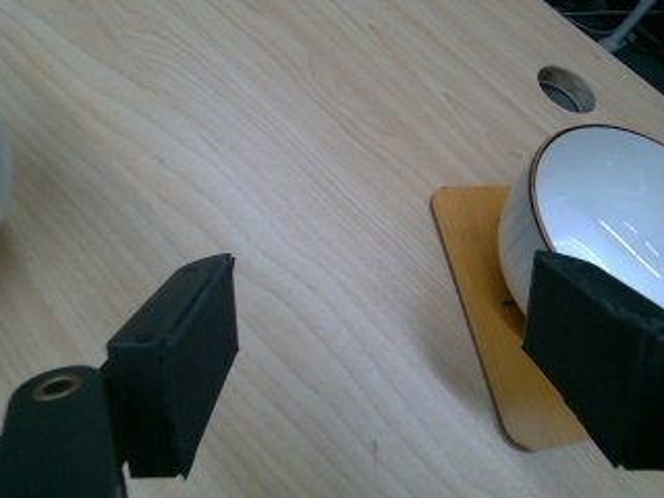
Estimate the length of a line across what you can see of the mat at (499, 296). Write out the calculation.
True size ≈ 13.8 cm
Edges: (464, 187), (548, 447)
Apparent size = √((548 − 464)² + (447 − 187)²) = 273 px
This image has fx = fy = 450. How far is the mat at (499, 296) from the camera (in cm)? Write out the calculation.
Depth = focal length × true size / apparent size = 450 × 13.8 / 273 = 22.7 cm
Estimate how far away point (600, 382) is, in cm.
7.8
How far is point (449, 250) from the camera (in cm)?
23.5
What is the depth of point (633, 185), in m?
0.23
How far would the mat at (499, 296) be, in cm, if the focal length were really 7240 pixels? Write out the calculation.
Depth = focal length × true size / apparent size = 7240 × 13.8 / 273 = 366.0 cm
